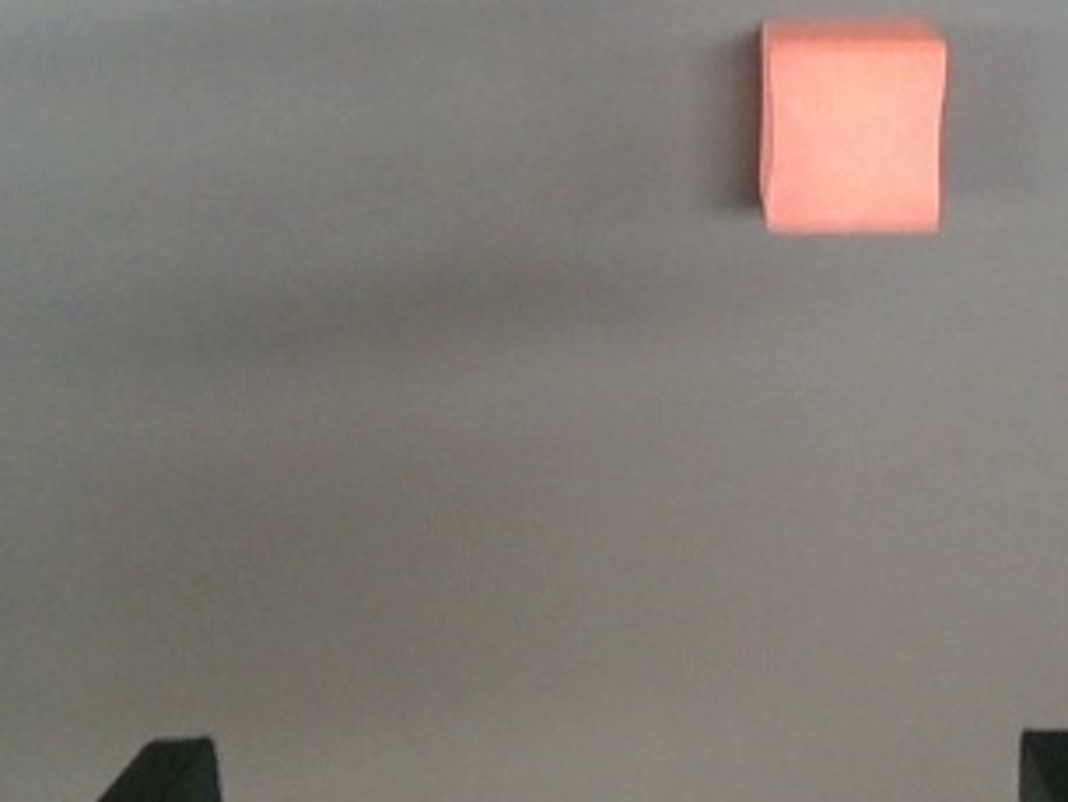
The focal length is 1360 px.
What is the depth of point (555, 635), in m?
0.580
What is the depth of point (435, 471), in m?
0.557
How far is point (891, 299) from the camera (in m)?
0.533
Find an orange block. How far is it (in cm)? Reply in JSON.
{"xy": [856, 89], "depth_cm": 46.4}
